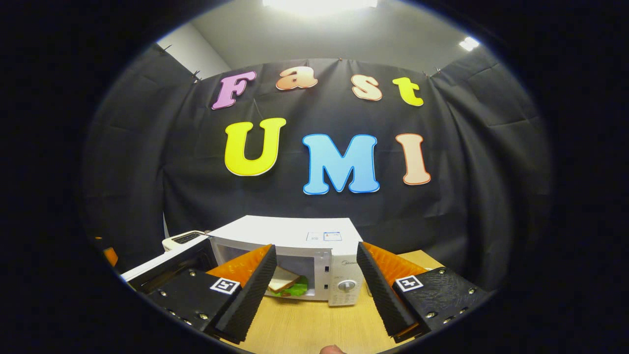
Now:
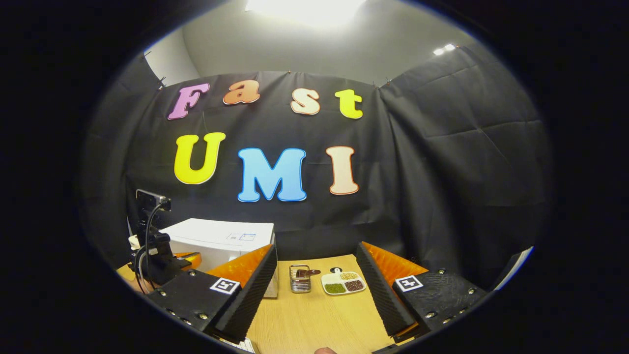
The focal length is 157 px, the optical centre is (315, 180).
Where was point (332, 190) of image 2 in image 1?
[405, 179]
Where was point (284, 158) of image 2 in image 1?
[354, 145]
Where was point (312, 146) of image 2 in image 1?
[382, 132]
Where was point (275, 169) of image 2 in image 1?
[346, 157]
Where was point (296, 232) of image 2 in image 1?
[368, 227]
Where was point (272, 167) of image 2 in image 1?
[342, 155]
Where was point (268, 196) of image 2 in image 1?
[338, 188]
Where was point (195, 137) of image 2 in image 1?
[249, 125]
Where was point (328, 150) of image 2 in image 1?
[398, 137]
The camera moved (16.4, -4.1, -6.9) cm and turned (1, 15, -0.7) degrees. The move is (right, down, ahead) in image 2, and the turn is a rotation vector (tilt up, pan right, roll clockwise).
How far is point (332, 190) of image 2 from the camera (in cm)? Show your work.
Same point in image 1: (405, 179)
Lens distortion: too large to triangulate
Depth by eye ≈ 84.8 cm
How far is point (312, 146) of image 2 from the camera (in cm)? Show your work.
Same point in image 1: (382, 132)
Lens distortion: too large to triangulate
Depth by eye ≈ 85.2 cm
